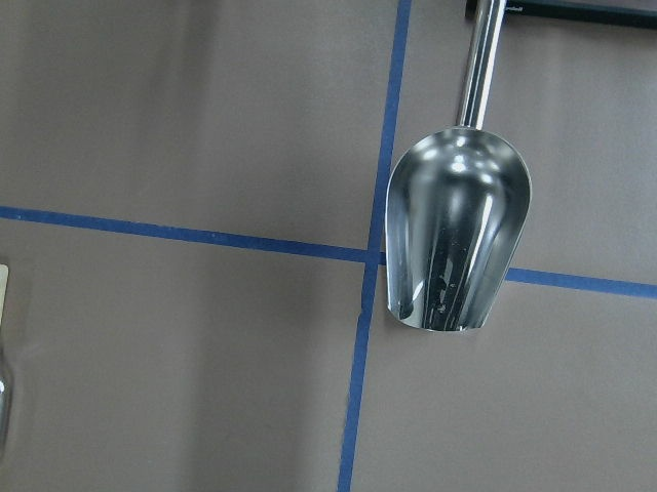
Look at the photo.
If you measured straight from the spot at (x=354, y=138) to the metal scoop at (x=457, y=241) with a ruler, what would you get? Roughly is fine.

Around 4 in.

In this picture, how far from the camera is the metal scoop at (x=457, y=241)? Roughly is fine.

Around 13 in.

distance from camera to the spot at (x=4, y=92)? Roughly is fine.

Around 15 in.

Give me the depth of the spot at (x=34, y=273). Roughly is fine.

Around 15 in.

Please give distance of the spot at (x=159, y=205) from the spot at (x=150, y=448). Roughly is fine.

Around 7 in.

